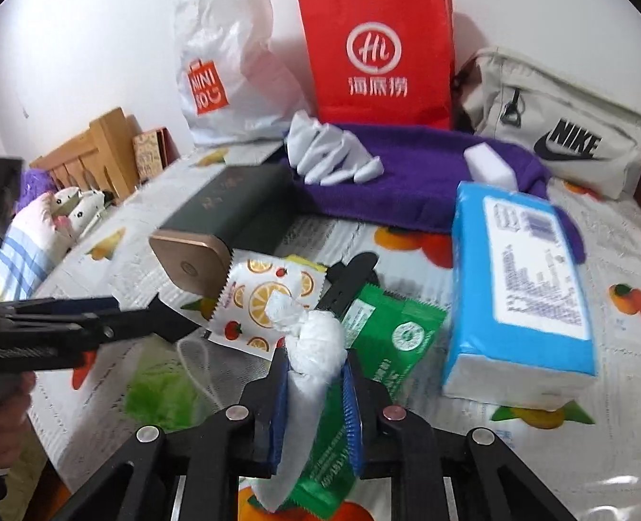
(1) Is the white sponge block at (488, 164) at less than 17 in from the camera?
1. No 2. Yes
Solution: 2.
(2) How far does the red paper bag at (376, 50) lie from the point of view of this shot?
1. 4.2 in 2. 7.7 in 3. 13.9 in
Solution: 3.
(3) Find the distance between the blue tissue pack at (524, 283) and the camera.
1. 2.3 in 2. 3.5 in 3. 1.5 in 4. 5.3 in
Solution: 4.
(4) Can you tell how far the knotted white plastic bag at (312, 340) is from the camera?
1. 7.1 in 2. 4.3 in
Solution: 2.
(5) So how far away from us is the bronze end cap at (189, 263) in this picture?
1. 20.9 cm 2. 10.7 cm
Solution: 1.
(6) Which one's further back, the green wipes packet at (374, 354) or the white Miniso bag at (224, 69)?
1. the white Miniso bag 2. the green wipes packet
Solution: 1.
